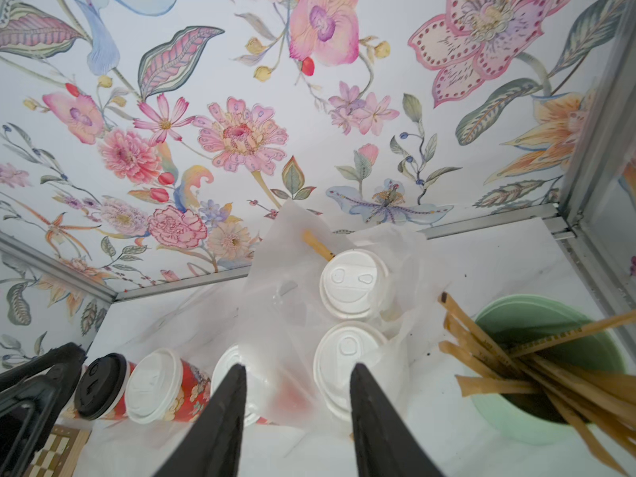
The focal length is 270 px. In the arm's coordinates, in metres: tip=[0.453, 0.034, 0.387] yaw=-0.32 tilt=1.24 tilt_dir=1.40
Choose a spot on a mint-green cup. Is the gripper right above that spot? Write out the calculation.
Mint-green cup: at (520, 318)
Going straight down, the gripper lands at: (415, 461)
Gap right in the picture ~ 0.149 m
Gap up in the picture ~ 0.100 m
Picture right, in the arm's axes = (cos(yaw), sin(yaw)) = (cos(-0.32), sin(-0.32)) = (0.949, -0.315)
Picture up, in the arm's axes = (-sin(yaw), cos(yaw)) = (0.315, 0.949)
Move = gap right * picture right + gap up * picture up = 0.149 * (0.949, -0.315) + 0.100 * (0.315, 0.949) = (0.173, 0.048) m
New position = tip + move = (0.453, 0.034) + (0.173, 0.048) = (0.626, 0.082) m
Distance to move = sqrt(0.173**2 + 0.048**2) = 0.180 m
Lined up (within 0.02 m)? 0.180 >= 0.02, so no
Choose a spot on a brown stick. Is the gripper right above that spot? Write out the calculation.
Brown stick: at (552, 340)
Going straight down, the gripper lands at: (415, 461)
Gap right in the picture ~ 0.161 m
Gap up in the picture ~ 0.073 m
Picture right, in the arm's axes = (cos(yaw), sin(yaw)) = (cos(-0.32), sin(-0.32)) = (0.949, -0.315)
Picture up, in the arm's axes = (-sin(yaw), cos(yaw)) = (0.315, 0.949)
Move = gap right * picture right + gap up * picture up = 0.161 * (0.949, -0.315) + 0.073 * (0.315, 0.949) = (0.176, 0.019) m
New position = tip + move = (0.453, 0.034) + (0.176, 0.019) = (0.629, 0.053) m
Distance to move = sqrt(0.176**2 + 0.019**2) = 0.177 m
Lined up (within 0.02 m)? 0.177 >= 0.02, so no
